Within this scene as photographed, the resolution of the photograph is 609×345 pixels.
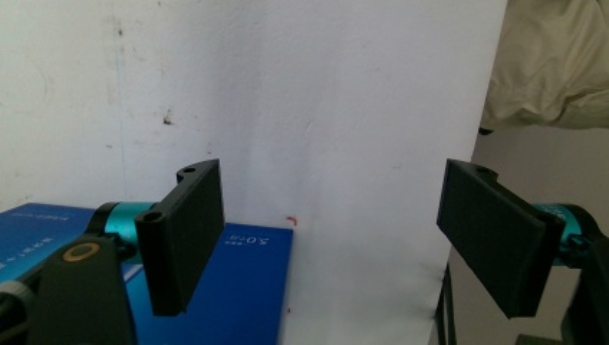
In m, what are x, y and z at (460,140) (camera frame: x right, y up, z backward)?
(0.128, 0.026, -0.253)

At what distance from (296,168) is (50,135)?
21.2cm

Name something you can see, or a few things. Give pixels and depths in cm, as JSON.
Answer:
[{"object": "blue box", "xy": [244, 286], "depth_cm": 19.4}]

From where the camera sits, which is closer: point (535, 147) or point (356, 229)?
point (356, 229)

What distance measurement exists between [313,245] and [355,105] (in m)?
0.13

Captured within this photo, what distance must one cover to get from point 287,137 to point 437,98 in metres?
0.12

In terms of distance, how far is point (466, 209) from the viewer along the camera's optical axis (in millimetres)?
93

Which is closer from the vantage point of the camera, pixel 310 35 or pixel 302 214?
pixel 310 35

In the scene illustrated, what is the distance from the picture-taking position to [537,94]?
0.34 metres

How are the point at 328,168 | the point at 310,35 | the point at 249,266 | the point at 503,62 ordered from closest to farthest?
the point at 249,266, the point at 310,35, the point at 328,168, the point at 503,62

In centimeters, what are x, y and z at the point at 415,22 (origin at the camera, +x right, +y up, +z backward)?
(8.5, 11.3, -23.3)

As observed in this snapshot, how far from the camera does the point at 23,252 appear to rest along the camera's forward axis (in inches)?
8.04

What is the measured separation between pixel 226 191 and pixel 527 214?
233mm

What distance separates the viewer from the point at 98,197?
0.905 ft

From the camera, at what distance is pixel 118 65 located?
0.813 ft

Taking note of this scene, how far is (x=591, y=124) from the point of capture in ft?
1.20

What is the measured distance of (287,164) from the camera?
0.26 m

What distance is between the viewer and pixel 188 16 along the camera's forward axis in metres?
0.24
